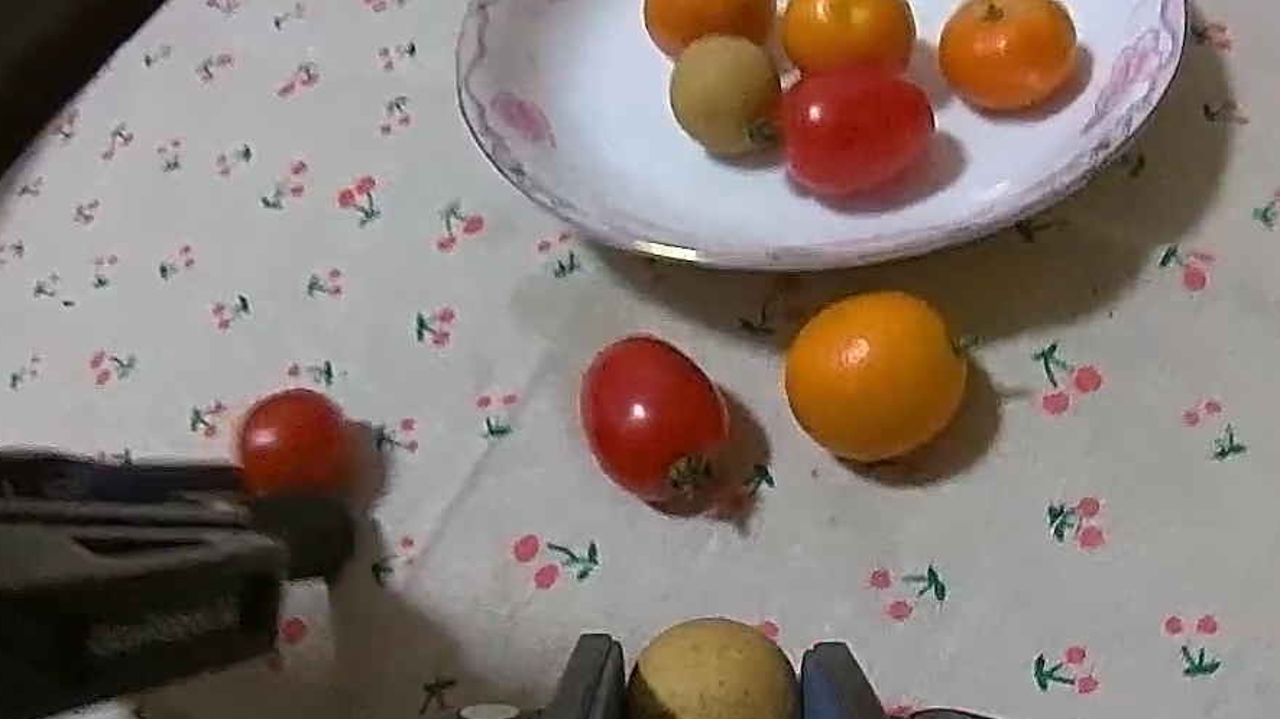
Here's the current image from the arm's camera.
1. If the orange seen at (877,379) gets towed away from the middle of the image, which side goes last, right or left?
left
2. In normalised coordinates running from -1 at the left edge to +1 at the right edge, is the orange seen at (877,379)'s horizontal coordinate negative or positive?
positive
